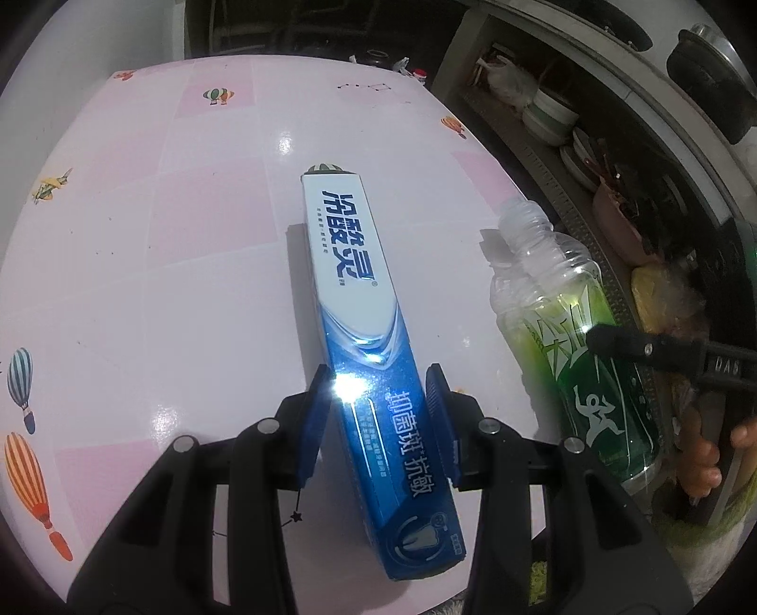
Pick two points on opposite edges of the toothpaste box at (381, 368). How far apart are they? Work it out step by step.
Real span ≈ 3.1 cm
Endpoints: (334, 381), (413, 360)
Apparent span = sqrt((413 - 334)^2 + (381 - 360)^2) = 82 px
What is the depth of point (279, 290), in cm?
16.2
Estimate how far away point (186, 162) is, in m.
0.184
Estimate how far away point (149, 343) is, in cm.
12.4
